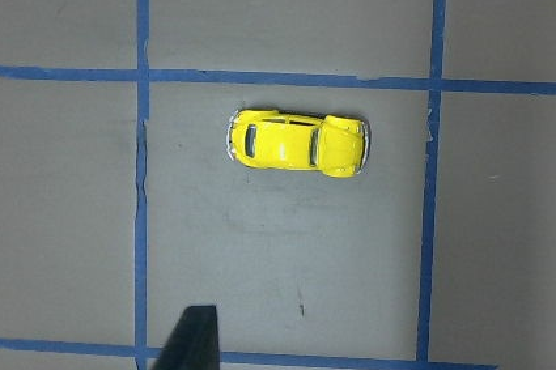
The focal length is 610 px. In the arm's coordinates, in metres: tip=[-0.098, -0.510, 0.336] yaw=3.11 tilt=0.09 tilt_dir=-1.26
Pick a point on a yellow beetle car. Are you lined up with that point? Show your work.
Yellow beetle car: at (267, 139)
Going straight down, the gripper lands at: (383, 161)
Gap right in the image ≈ -0.089 m
Gap up in the image ≈ 0.023 m
Image right, in the arm's axes = (cos(yaw), sin(yaw)) = (cos(3.11), sin(3.11)) = (-1.000, 0.032)
Image up, in the arm's axes = (-sin(yaw), cos(yaw)) = (-0.032, -1.000)
Move = gap right × image right + gap up × image up = -0.089 × (-1.000, 0.032) + 0.023 × (-0.032, -1.000) = (0.088, -0.026) m
Target = tip + move = (-0.098, -0.510) + (0.088, -0.026) = (-0.010, -0.536) m
Distance to move = √(0.088² + (-0.026)²) = 0.092 m
Lined up (within 0.02 m)? 0.092 ≥ 0.02, so no
